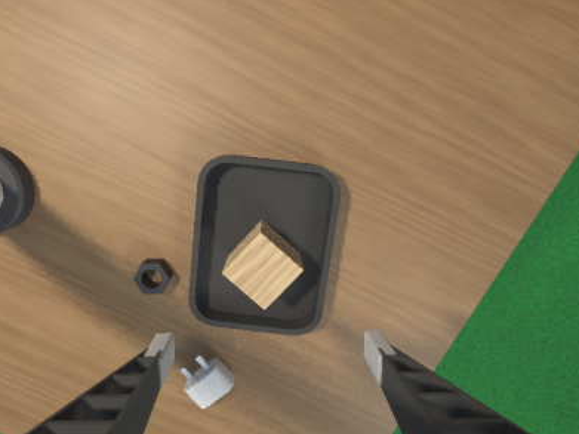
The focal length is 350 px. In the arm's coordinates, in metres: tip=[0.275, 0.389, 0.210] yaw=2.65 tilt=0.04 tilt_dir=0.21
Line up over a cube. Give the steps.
Cube: pixel (262, 265)
Spot straight below the gripper: (269, 258)
Error right in the picture ~ -0.007 m
Error up in the picture ~ -0.007 m
Picture right, in the arm's axes = (cos(yaw), sin(yaw)) = (cos(2.65), sin(2.65)) = (-0.882, 0.472)
Picture up, in the arm's axes = (-sin(yaw), cos(yaw)) = (-0.472, -0.882)
Move = error right * picture right + error up * picture up = -0.007 * (-0.882, 0.472) + (-0.007) * (-0.472, -0.882) = (0.009, 0.003) m
Target = tip + move = (0.275, 0.389) + (0.009, 0.003) = (0.284, 0.392) m
Length of the move = sqrt(0.009**2 + 0.003**2) = 0.009 m
Lined up before the move (within 0.02 m)? 0.009 < 0.02, so yes
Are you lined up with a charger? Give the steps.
Charger: pixel (208, 381)
Spot straight below the gripper: (269, 258)
Error right in the picture ~ -0.066 m
Error up in the picture ~ -0.142 m
Picture right, in the arm's axes = (cos(yaw), sin(yaw)) = (cos(2.65), sin(2.65)) = (-0.882, 0.472)
Picture up, in the arm's axes = (-sin(yaw), cos(yaw)) = (-0.472, -0.882)
Move = error right * picture right + error up * picture up = -0.066 * (-0.882, 0.472) + (-0.142) * (-0.472, -0.882) = (0.125, 0.094) m
Target = tip + move = (0.275, 0.389) + (0.125, 0.094) = (0.400, 0.483) m
Length of the move = sqrt(0.125**2 + 0.094**2) = 0.156 m
Lined up (within 0.02 m)? 0.156 >= 0.02, so no
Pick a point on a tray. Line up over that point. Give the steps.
Tray: pixel (237, 214)
Spot straight below the gripper: (269, 258)
Error right in the picture ~ -0.033 m
Error up in the picture ~ 0.029 m
Picture right, in the arm's axes = (cos(yaw), sin(yaw)) = (cos(2.65), sin(2.65)) = (-0.882, 0.472)
Picture up, in the arm's axes = (-sin(yaw), cos(yaw)) = (-0.472, -0.882)
Move = error right * picture right + error up * picture up = -0.033 * (-0.882, 0.472) + 0.029 * (-0.472, -0.882) = (0.015, -0.041) m
Target = tip + move = (0.275, 0.389) + (0.015, -0.041) = (0.290, 0.348) m
Length of the move = sqrt(0.015**2 + (-0.041)**2) = 0.044 m
Lined up before the move (within 0.02 m)? 0.044 >= 0.02, so no
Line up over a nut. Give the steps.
Nut: pixel (148, 283)
Spot straight below the gripper: (269, 258)
Error right in the picture ~ -0.126 m
Error up in the picture ~ -0.042 m
Picture right, in the arm's axes = (cos(yaw), sin(yaw)) = (cos(2.65), sin(2.65)) = (-0.882, 0.472)
Picture up, in the arm's axes = (-sin(yaw), cos(yaw)) = (-0.472, -0.882)
Move = error right * picture right + error up * picture up = -0.126 * (-0.882, 0.472) + (-0.042) * (-0.472, -0.882) = (0.131, -0.022) m
Target = tip + move = (0.275, 0.389) + (0.131, -0.022) = (0.406, 0.367) m
Length of the move = sqrt(0.131**2 + (-0.022)**2) = 0.133 m
Lined up before the move (within 0.02 m)? 0.133 >= 0.02, so no
